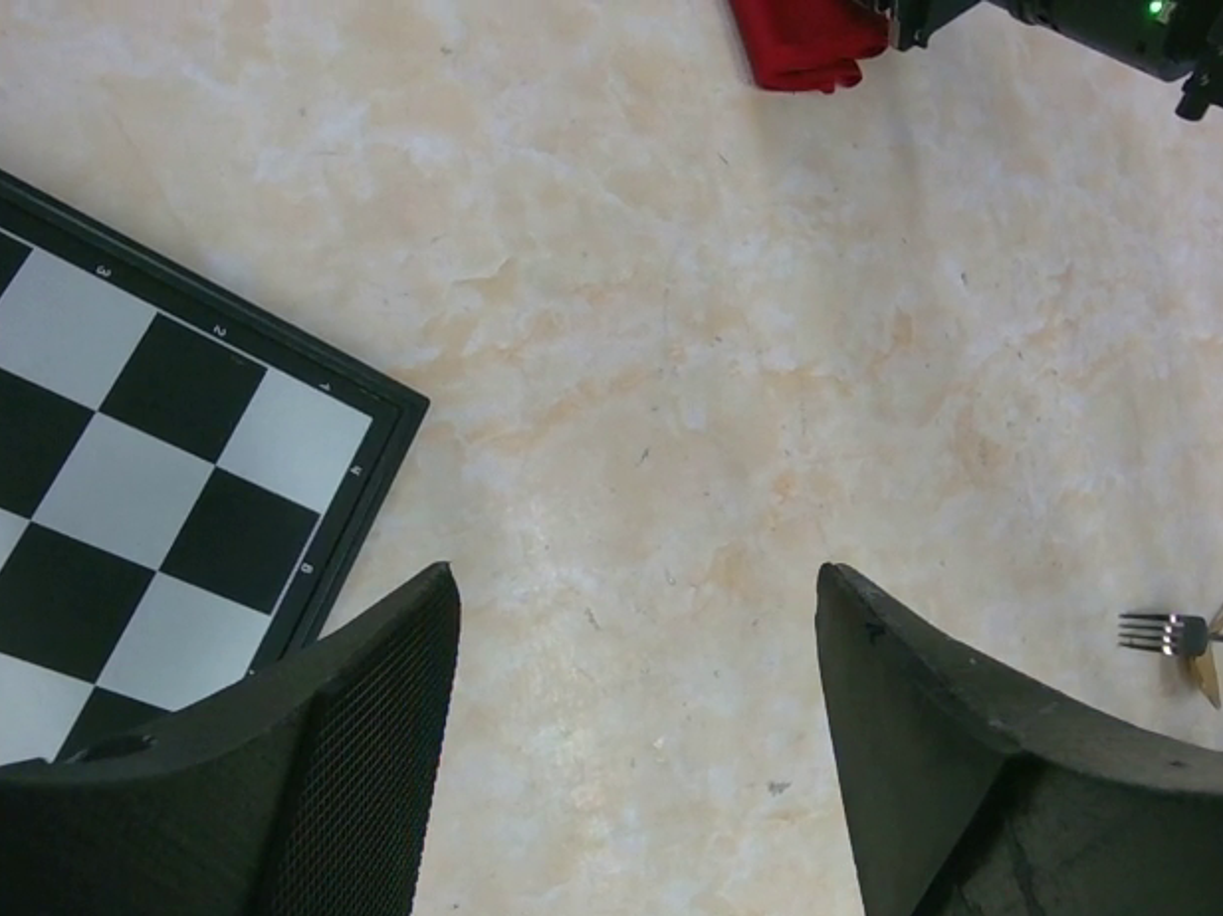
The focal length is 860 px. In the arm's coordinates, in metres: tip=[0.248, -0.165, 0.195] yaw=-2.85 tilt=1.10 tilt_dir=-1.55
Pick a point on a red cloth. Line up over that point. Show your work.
Red cloth: at (807, 38)
Spot straight below the gripper: (404, 599)
Error right in the picture ≈ 0.166 m
Error up in the picture ≈ 0.260 m
Picture right, in the arm's axes = (cos(yaw), sin(yaw)) = (cos(-2.85), sin(-2.85)) = (-0.958, -0.287)
Picture up, in the arm's axes = (-sin(yaw), cos(yaw)) = (0.287, -0.958)
Move = error right * picture right + error up * picture up = 0.166 * (-0.958, -0.287) + 0.260 * (0.287, -0.958) = (-0.084, -0.297) m
Goal = tip + move = (0.248, -0.165) + (-0.084, -0.297) = (0.164, -0.462) m
Length of the move = sqrt((-0.084)^2 + (-0.297)^2) = 0.309 m
Lined up before moving (within 0.02 m)? 0.309 >= 0.02, so no
